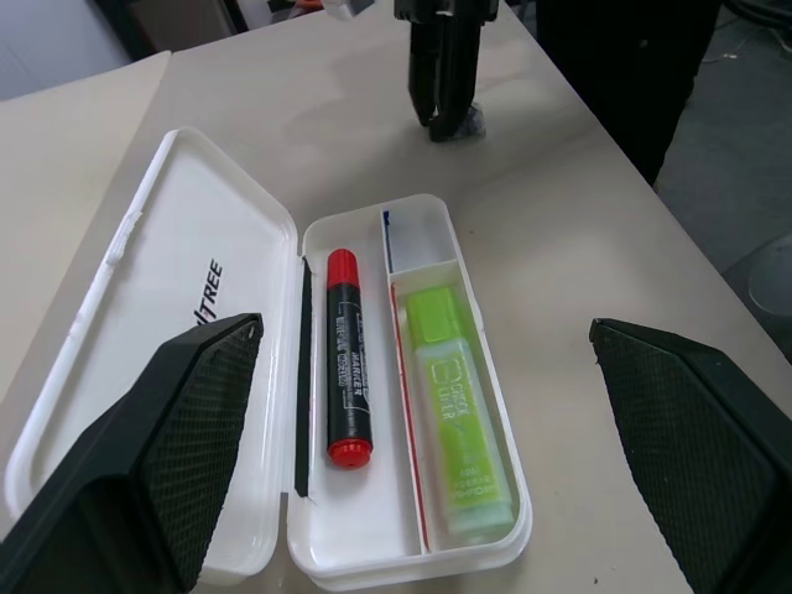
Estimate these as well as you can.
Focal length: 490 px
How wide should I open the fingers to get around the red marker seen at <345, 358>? 1.7 centimeters
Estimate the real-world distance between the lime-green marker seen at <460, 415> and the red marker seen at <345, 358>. 5.8 centimeters
